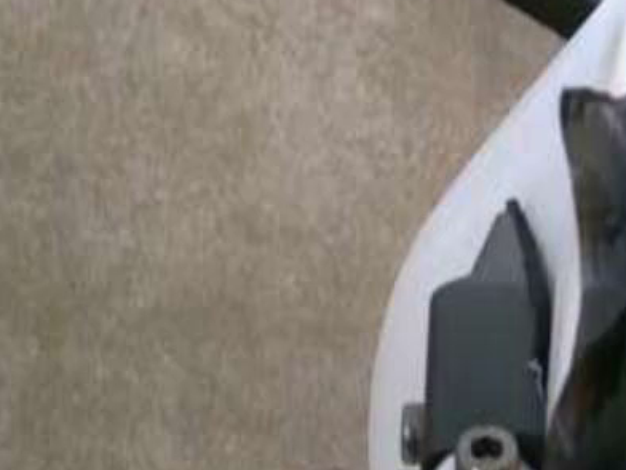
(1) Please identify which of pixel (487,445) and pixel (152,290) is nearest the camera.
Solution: pixel (487,445)
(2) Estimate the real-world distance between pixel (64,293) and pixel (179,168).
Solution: around 10.0 centimeters
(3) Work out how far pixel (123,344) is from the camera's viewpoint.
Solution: around 50.0 centimeters
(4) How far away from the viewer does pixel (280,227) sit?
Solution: around 57.4 centimeters
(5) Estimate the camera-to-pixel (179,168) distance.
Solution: around 55.2 centimeters
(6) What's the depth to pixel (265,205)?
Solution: around 57.4 centimeters
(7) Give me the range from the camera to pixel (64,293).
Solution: around 49.4 centimeters
